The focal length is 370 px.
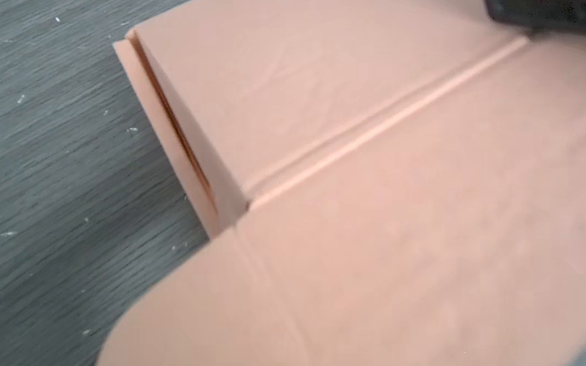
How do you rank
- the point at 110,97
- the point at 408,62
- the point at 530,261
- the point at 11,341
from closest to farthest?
the point at 530,261 → the point at 408,62 → the point at 11,341 → the point at 110,97

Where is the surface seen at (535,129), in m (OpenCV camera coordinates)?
(0.045, -0.010, 0.073)

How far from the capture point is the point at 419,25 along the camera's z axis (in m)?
0.094

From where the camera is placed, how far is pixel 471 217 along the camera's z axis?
0.065 m

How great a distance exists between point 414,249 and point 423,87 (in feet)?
0.115

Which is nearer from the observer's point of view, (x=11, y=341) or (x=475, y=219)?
(x=475, y=219)

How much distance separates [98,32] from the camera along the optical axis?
0.556ft

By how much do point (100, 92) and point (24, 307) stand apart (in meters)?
0.088

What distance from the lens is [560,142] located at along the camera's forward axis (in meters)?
0.072

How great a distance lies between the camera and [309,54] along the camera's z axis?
92mm

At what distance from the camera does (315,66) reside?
0.089 m

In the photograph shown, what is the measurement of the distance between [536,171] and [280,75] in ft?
0.179

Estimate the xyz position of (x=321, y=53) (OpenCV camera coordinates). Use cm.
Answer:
(0.7, -3.1, 9.2)

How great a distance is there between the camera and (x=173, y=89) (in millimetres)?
94

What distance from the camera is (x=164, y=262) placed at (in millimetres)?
150

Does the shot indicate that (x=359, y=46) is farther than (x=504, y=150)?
Yes

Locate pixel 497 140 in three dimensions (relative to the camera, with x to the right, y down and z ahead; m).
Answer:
(0.038, -0.008, 0.072)

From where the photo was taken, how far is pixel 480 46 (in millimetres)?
86

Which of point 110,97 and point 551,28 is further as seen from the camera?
point 110,97

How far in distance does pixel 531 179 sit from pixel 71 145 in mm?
165

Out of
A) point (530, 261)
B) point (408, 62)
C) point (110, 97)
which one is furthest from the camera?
point (110, 97)
